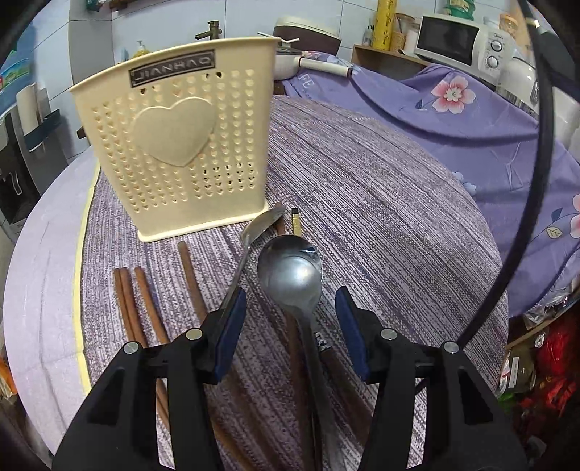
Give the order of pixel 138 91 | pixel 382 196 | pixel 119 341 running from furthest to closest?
pixel 382 196
pixel 119 341
pixel 138 91

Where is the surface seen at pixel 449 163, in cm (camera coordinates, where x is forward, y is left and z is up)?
(48.2, -44.4, 19.5)

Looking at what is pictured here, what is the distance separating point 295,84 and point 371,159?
1.770 ft

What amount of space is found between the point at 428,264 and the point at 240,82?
21.4cm

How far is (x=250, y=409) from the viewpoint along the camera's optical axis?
0.338 feet

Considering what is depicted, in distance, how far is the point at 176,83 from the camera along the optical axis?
96 mm

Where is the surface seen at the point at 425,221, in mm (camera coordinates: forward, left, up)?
(220, -153, 14)

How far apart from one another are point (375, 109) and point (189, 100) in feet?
2.217

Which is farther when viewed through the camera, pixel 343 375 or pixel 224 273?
pixel 224 273

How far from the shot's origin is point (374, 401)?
10.7cm

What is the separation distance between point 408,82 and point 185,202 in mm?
863

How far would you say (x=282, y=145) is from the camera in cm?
30.6

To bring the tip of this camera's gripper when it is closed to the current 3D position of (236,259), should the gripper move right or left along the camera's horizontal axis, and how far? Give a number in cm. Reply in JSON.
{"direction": "left", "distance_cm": 4.3}

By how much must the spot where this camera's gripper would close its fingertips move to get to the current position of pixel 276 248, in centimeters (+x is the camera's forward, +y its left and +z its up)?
(1.7, 0.9, 2.5)

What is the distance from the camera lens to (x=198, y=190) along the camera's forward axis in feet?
0.540

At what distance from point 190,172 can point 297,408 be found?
176 millimetres

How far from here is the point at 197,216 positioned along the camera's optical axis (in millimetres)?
184

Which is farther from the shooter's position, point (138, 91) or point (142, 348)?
point (138, 91)

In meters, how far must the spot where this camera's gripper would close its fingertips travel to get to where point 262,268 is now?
0.026

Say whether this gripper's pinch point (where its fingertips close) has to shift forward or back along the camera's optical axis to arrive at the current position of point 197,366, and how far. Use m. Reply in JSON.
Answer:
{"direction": "back", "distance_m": 0.069}

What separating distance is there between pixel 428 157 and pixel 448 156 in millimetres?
255

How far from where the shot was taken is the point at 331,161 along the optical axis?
0.282 metres

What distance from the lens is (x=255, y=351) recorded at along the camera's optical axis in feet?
0.426

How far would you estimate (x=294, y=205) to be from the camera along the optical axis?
0.222 m

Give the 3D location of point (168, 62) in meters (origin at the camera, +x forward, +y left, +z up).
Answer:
(0.083, 0.069, 0.096)

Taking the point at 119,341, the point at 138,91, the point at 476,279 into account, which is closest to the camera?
the point at 138,91

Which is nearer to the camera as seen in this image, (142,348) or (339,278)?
(142,348)
